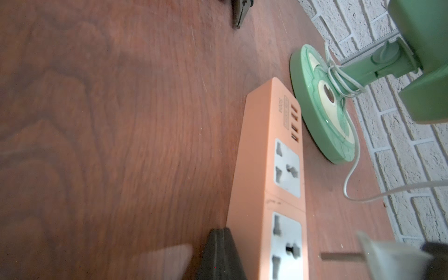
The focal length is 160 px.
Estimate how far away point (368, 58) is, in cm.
24.5
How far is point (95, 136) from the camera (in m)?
0.07
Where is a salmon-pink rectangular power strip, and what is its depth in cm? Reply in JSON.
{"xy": [266, 218], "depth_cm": 8.3}
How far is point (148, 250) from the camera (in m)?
0.07
